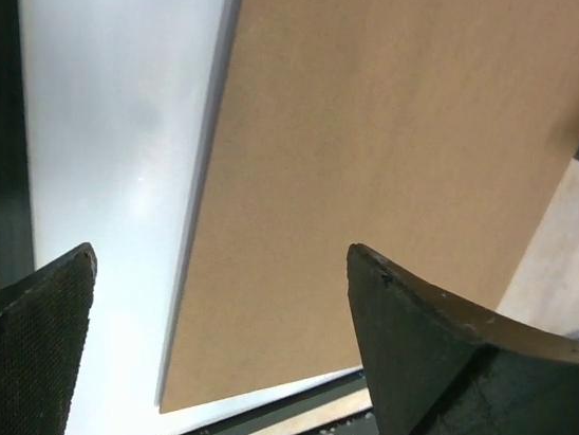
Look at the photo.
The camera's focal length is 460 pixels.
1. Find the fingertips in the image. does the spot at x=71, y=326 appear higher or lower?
Lower.
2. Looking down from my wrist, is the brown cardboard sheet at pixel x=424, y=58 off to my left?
No.
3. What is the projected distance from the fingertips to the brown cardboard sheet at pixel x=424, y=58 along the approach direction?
~5.5 in.
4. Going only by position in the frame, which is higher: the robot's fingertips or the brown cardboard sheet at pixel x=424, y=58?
The brown cardboard sheet at pixel x=424, y=58.
